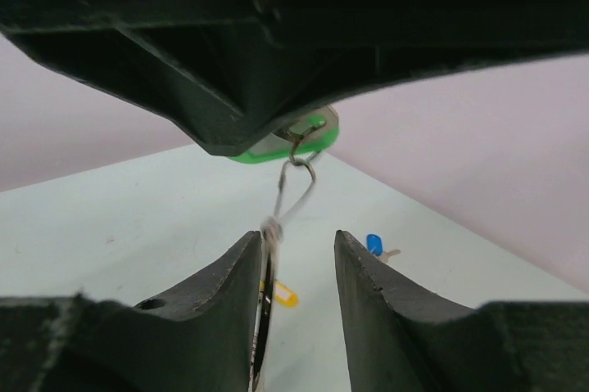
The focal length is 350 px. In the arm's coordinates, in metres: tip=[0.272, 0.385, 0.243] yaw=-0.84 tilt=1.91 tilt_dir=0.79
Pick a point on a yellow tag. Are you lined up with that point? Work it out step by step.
Yellow tag: pixel (287, 298)
Spot straight below the gripper: (297, 238)
Error right in the picture ≈ 0.020 m (measured in the arm's xy plane; from this camera angle, the point appears left of the landing spot)
Error up in the picture ≈ 0.172 m (measured in the arm's xy plane; from this camera angle, the point appears below the landing spot)
Picture right, in the arm's axes = (cos(yaw), sin(yaw)) = (cos(-0.84), sin(-0.84)) = (0.667, -0.745)
Picture up, in the arm's axes = (-sin(yaw), cos(yaw)) = (0.745, 0.667)
Move = error right * picture right + error up * picture up = 0.020 * (0.667, -0.745) + 0.172 * (0.745, 0.667) = (0.141, 0.100) m
Goal = tip + move = (0.272, 0.385) + (0.141, 0.100) = (0.413, 0.485) m
Distance to move = sqrt(0.141^2 + 0.100^2) = 0.173 m
Lined up (within 0.02 m)? 0.173 >= 0.02, so no
